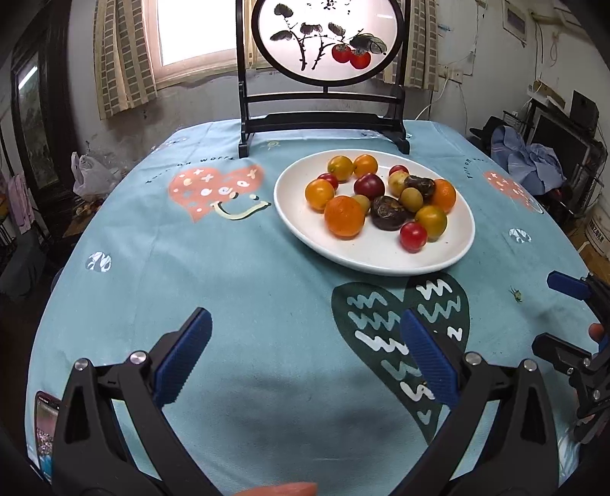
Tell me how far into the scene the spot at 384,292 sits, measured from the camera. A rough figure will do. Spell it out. twenty-one centimetres
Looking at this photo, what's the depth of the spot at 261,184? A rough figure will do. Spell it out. thirty-four centimetres
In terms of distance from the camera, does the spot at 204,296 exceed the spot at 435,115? nope
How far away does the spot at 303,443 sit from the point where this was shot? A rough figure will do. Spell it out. twelve centimetres
